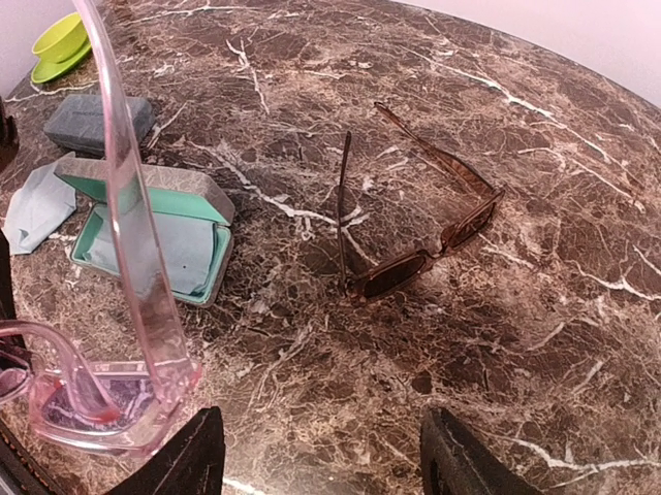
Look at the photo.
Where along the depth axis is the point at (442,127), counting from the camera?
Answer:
It's about 321mm away.
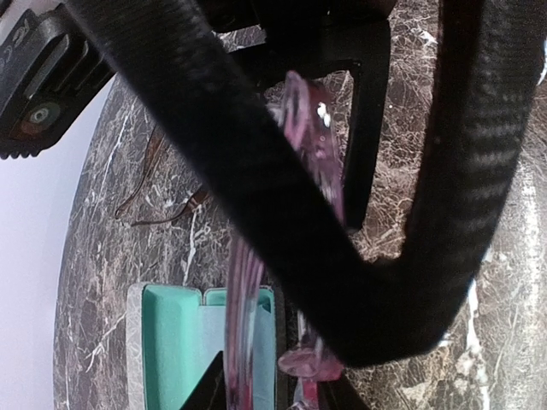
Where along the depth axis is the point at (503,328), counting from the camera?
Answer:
It's about 120mm away.
